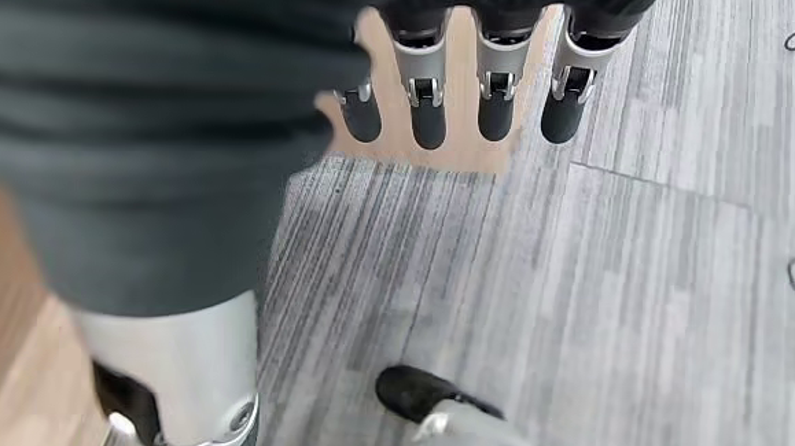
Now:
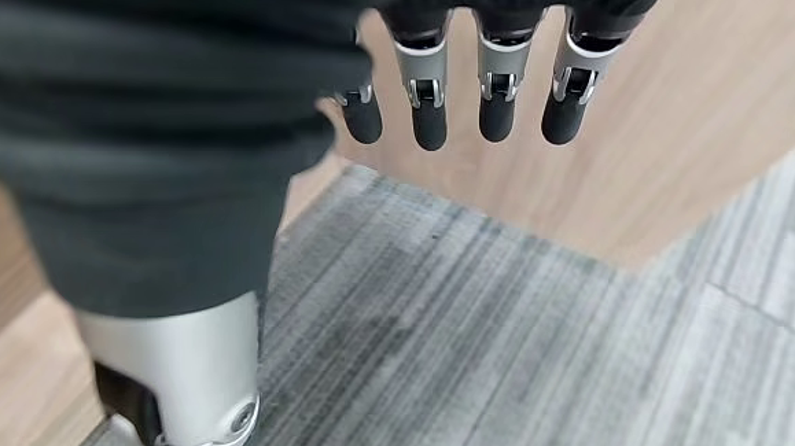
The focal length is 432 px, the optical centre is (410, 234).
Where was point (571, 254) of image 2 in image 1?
[456, 172]
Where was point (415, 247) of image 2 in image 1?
[324, 204]
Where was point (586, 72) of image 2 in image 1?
on the gripper
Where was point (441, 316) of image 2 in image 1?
[364, 253]
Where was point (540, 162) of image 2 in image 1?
[391, 110]
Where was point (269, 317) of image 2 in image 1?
hidden
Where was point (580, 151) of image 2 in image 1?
hidden
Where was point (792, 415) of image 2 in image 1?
[652, 245]
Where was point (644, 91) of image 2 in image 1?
hidden
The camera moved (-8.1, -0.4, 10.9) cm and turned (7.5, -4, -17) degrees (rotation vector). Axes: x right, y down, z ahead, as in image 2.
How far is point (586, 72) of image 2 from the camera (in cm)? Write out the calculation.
Match in image 1: it moves with the camera, so can't triangulate
Estimated depth ≈ 13.2 cm
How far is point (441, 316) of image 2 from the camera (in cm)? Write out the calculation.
Match in image 1: (364, 253)
Lens distortion: small
Corrected for the turn = (364, 253) rotated by (-7.5, 4, 17) degrees = (382, 299)
Shift in x = 382 − 441 = -59 px
Pixels from centre = 382 − 410 = -28 px
Depth = (focal length × move right − pixels from centre × move ahead) ÷ shift = (432 × (-8.1) − (-28) × 10.9) ÷ (-59) = (-3499.2 − (-305.2)) ÷ (-59) = -3194 ÷ (-59) = 54.1 cm
